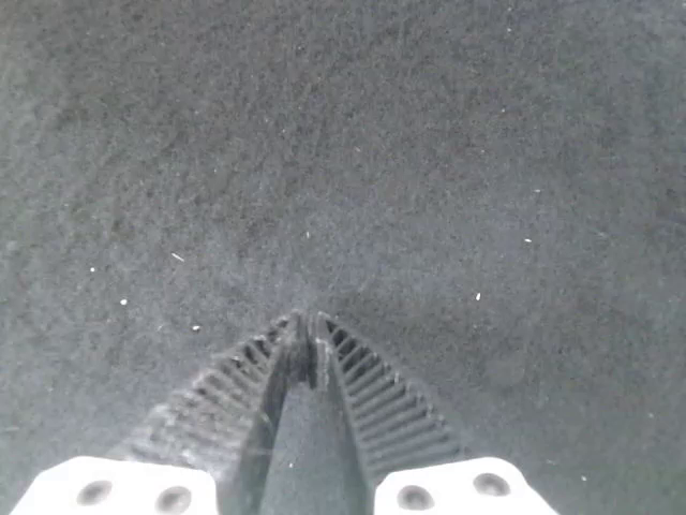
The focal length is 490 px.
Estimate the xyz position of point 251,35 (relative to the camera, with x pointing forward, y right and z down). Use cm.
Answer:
(14.8, -2.6, -6.5)

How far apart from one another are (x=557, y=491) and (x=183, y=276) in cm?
12.0

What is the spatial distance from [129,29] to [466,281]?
12.7 cm

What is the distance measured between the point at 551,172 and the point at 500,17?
4.8 cm

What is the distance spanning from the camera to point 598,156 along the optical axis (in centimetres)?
14.0

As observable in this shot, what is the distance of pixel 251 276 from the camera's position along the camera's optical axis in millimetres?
142

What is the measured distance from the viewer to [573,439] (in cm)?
13.4

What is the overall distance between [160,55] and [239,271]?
0.232 feet

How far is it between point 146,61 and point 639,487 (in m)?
0.187

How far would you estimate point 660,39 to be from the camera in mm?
142

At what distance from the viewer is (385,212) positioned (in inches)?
5.57

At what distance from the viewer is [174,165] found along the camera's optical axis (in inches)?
5.75

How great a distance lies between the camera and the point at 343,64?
14.6 centimetres

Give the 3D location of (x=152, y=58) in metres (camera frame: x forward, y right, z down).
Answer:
(0.149, -0.056, -0.059)

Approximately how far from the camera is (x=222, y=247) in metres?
0.143

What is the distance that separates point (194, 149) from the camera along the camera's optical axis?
0.146m

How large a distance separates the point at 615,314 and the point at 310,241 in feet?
0.289

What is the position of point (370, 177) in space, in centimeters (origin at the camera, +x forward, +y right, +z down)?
(14.2, 1.0, -2.1)
